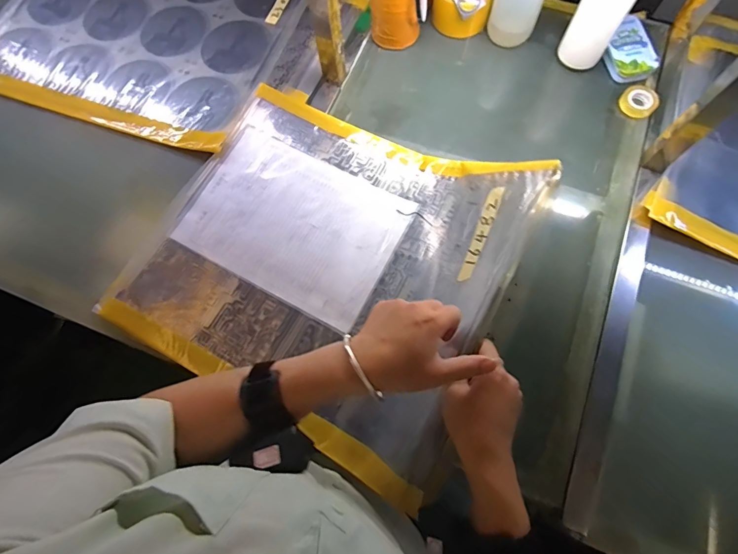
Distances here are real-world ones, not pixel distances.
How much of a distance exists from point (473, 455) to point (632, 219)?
429mm

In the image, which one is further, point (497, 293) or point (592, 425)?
point (592, 425)

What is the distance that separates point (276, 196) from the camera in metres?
0.580

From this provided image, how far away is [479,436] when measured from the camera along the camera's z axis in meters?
0.353

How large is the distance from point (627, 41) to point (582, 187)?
0.839ft

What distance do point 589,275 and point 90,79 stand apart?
850 mm

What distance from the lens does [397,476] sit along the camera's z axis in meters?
0.413

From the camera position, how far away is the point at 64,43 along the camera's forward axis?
676 mm

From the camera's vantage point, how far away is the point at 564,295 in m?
0.525

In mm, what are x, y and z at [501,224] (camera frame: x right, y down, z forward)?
(155, -61, 448)

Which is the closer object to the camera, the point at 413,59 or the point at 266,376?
the point at 266,376

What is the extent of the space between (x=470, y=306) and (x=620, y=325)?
0.243 meters

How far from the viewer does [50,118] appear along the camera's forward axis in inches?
24.96

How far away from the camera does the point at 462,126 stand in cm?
75.9

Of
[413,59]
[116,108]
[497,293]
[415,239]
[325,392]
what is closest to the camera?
[325,392]

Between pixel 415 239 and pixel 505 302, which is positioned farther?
pixel 415 239

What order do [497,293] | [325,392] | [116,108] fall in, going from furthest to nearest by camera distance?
1. [116,108]
2. [497,293]
3. [325,392]

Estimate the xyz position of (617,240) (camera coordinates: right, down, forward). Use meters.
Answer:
(0.352, -0.052, 0.546)

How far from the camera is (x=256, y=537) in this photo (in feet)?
0.804

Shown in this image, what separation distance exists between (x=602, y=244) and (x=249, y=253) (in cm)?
50.0

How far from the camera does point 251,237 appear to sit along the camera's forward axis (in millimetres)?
563

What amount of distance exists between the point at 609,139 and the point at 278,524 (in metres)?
0.674

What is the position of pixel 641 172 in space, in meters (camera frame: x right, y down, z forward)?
(0.409, -0.156, 0.578)
